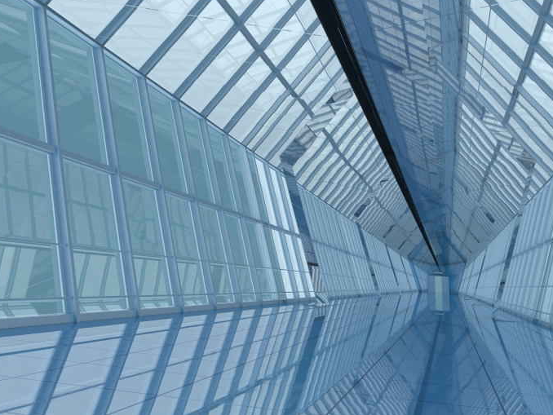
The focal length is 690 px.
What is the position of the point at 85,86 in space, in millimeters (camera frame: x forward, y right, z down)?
(38943, -10999, -6780)

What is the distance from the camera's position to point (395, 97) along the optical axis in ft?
37.7

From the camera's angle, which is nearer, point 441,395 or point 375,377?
point 441,395

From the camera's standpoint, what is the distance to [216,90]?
13775 mm

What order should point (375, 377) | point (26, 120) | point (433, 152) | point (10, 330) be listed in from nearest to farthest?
point (375, 377) < point (10, 330) < point (433, 152) < point (26, 120)

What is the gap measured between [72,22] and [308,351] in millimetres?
6429

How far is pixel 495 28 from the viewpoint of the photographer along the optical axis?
885cm

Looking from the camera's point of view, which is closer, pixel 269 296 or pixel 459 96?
pixel 459 96

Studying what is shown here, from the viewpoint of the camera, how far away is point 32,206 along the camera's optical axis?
37340 mm

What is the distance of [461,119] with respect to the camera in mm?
13833

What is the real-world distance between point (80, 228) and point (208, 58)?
84.1 ft

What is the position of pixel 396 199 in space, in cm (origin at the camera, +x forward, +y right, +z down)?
(2628, 437, -37)

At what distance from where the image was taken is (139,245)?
32892 mm

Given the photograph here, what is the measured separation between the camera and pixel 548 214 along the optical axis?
66.3 ft

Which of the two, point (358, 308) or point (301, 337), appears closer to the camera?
point (301, 337)

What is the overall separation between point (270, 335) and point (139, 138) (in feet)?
90.7

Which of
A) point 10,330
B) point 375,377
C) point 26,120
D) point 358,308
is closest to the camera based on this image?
point 375,377

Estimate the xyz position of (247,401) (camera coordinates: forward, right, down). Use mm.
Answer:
(4632, -185, 1126)

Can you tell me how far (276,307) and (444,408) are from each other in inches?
525

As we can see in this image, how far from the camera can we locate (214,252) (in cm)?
3319

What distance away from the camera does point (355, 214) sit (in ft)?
131

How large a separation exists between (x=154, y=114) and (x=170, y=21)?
28.0 meters

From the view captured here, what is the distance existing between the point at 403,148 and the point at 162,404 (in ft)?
40.8
